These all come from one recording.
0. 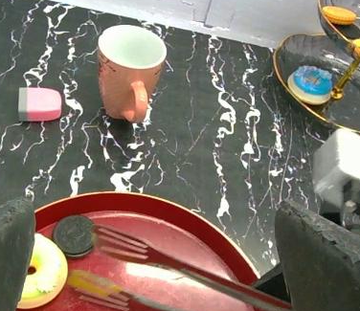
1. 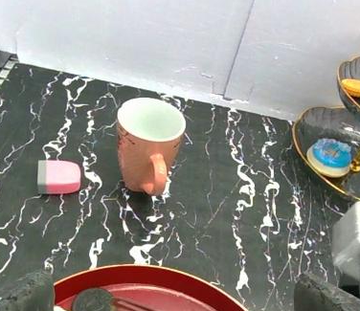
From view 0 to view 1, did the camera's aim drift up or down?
up
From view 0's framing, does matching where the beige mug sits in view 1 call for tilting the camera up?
yes
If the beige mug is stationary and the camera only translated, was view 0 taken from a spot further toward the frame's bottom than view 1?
yes
